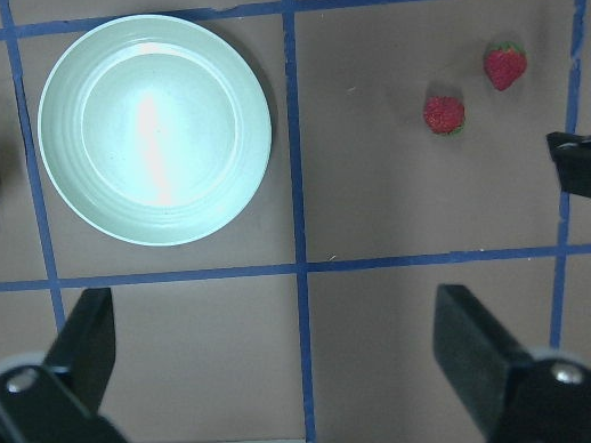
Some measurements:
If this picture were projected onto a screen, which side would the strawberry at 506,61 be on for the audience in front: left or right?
right
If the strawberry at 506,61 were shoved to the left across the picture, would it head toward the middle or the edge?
the middle
